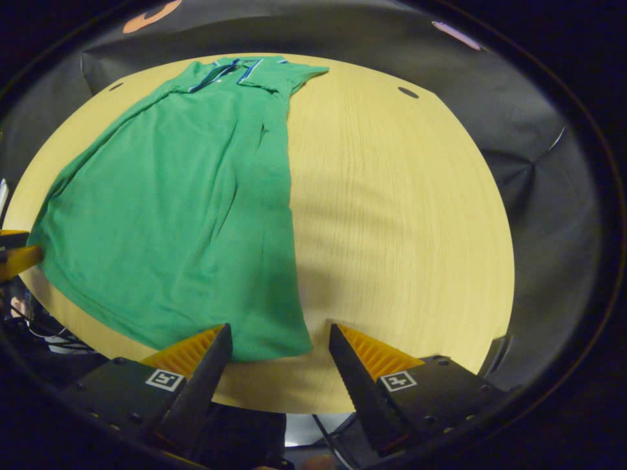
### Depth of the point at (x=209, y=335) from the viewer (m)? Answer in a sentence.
Seen from the camera, the point at (x=209, y=335) lies at a depth of 0.108 m.

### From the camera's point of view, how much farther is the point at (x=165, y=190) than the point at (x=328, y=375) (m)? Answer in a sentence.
Taking the point at (x=328, y=375) as the reference, the point at (x=165, y=190) is farther away by 0.023 m.

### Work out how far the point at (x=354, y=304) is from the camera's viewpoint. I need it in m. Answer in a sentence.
The camera's distance to the point at (x=354, y=304) comes out to 0.151 m.

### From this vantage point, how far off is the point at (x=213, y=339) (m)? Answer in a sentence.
From the lens, the point at (x=213, y=339) is about 0.104 m away.

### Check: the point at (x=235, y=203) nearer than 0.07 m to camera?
no

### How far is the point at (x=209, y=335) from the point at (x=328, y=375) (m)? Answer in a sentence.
The segment joining the point at (x=209, y=335) and the point at (x=328, y=375) has a length of 0.095 m.

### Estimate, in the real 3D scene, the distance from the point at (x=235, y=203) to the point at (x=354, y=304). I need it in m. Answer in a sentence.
The distance of the point at (x=235, y=203) from the point at (x=354, y=304) is about 0.129 m.

